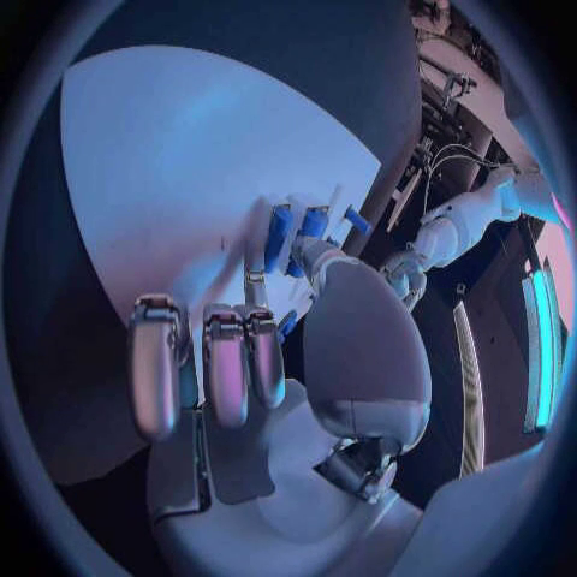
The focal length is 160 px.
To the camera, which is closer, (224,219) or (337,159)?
(224,219)

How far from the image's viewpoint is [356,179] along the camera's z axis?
0.21m

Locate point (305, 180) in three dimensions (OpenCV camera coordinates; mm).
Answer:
(19, -80, 138)

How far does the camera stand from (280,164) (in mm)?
108

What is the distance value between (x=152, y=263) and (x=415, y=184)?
180.8cm

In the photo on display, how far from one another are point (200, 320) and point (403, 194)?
172.9cm

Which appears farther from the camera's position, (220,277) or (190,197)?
(220,277)

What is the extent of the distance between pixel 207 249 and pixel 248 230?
35 millimetres

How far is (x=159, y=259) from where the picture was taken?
0.08 metres

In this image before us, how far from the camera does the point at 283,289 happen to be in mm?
241

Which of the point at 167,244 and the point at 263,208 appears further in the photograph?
the point at 263,208

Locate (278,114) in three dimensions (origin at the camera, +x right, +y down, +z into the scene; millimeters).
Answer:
(-5, -90, 82)

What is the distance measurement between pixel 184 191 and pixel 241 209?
0.04m

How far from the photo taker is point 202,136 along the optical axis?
2.42 inches

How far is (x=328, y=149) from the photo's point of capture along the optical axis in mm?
134

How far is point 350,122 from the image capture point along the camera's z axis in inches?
5.10

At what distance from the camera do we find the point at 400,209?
124.1 centimetres

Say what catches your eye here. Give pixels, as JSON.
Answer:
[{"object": "cylinder", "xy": [279, 235]}]
